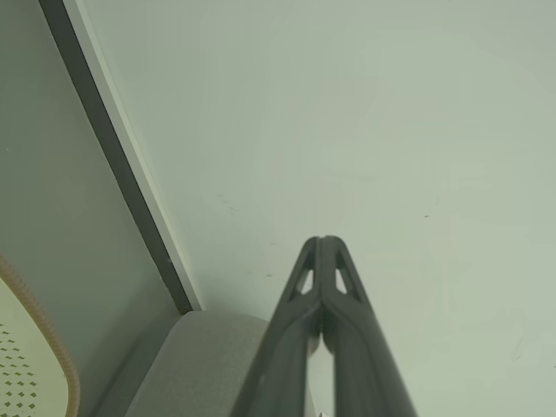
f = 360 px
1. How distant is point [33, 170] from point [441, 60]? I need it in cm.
62.3 cm
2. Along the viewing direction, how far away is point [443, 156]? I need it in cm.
52.2 cm
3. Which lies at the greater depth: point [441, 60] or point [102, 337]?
point [102, 337]
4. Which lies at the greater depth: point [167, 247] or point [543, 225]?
point [167, 247]
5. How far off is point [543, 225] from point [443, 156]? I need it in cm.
20.2 cm
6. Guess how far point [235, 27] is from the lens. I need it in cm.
55.4 cm
